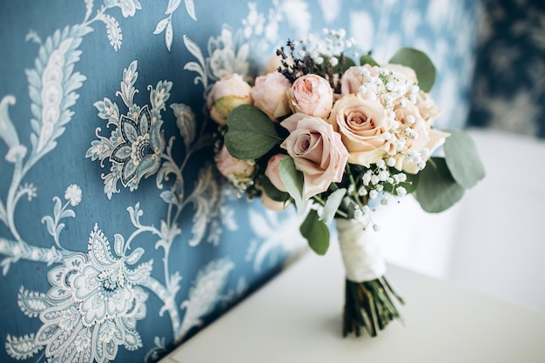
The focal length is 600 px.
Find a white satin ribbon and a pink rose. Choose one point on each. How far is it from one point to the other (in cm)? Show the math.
White satin ribbon: pixel (359, 251), depth ≈ 68.4 cm
Pink rose: pixel (315, 151), depth ≈ 55.5 cm
Offset across the image ≈ 12.3 cm
Depth offset = 68.4 - 55.5 = 12.9 cm
Total distance = √(offset across the image² + depth offset²) = √(12.3² + 12.9²) = 17.8 cm
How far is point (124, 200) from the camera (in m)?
0.589
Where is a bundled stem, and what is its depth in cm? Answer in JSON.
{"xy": [369, 306], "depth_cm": 69.5}
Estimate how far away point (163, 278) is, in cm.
64.9
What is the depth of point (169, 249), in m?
0.648
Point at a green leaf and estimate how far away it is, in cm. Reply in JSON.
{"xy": [463, 158], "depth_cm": 67.7}
